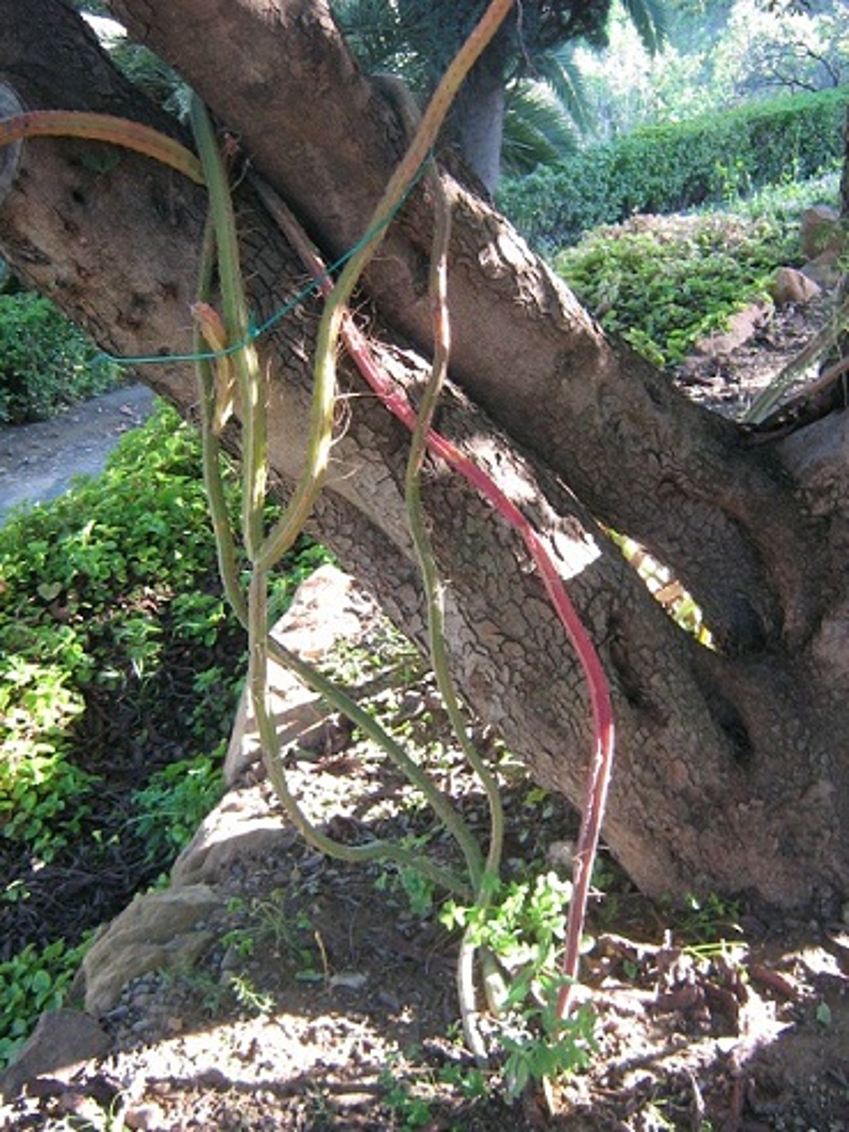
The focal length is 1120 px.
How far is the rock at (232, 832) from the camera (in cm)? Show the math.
Edges: (169, 883), (290, 825)
Actual size ~ 32.2 cm
Apparent size = sqrt((290 - 169)**2 + (883 - 825)**2) = 134 px
Depth = focal length * actual size / apparent size = 1120 * 32.2 / 134 = 269.1 cm
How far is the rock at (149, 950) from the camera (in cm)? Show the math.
Edges: (79, 977), (223, 899)
Actual size ~ 35.2 cm
Apparent size = sqrt((223 - 79)**2 + (977 - 899)**2) = 164 px
Depth = focal length * actual size / apparent size = 1120 * 35.2 / 164 = 240.4 cm
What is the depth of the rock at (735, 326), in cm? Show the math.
Edges: (699, 355), (771, 301)
Actual size ~ 42.9 cm
Apparent size = sqrt((771 - 699)**2 + (355 - 301)**2) = 90 px
Depth = focal length * actual size / apparent size = 1120 * 42.9 / 90 = 533.9 cm
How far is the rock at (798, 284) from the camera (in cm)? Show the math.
Edges: (769, 289), (820, 289)
Actual size ~ 25.6 cm
Apparent size = 820 - 769 = 51 px
Depth = focal length * actual size / apparent size = 1120 * 25.6 / 51 = 562.2 cm
